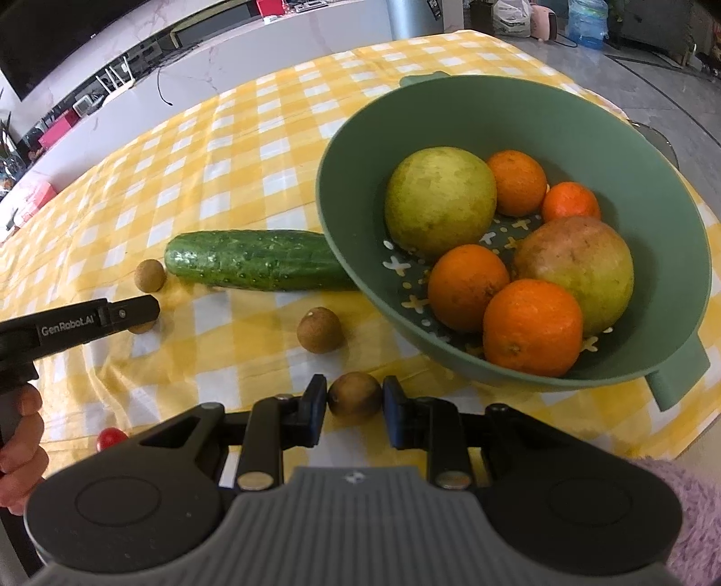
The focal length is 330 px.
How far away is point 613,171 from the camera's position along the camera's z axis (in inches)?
6.11

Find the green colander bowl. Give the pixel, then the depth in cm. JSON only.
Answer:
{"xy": [563, 112], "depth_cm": 16.3}

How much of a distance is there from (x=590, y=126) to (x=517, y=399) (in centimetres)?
17.5

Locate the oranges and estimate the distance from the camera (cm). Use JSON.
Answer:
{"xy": [532, 326], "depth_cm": 11.5}

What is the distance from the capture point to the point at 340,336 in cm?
18.2

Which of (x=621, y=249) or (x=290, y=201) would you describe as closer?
(x=621, y=249)

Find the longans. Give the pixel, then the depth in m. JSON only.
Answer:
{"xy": [318, 330], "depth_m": 0.174}

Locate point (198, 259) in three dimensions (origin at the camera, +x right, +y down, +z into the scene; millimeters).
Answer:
(-100, -28, 201)

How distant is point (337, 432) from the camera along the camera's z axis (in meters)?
0.164

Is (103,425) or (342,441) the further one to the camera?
(103,425)

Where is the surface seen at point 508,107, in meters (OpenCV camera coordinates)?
(0.101, -0.129, 0.180)

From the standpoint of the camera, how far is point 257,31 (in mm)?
1109

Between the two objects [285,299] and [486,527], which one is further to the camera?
[285,299]

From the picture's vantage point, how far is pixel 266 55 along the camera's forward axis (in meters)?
1.224

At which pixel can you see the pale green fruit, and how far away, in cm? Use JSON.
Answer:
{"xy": [439, 198], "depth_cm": 15.7}

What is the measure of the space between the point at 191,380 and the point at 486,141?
0.250 metres

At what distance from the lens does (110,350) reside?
0.218 m

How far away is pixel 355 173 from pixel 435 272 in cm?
6.6

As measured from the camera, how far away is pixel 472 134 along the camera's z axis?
0.195 metres

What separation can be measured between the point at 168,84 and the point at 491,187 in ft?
5.545

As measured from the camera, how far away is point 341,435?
0.163 meters
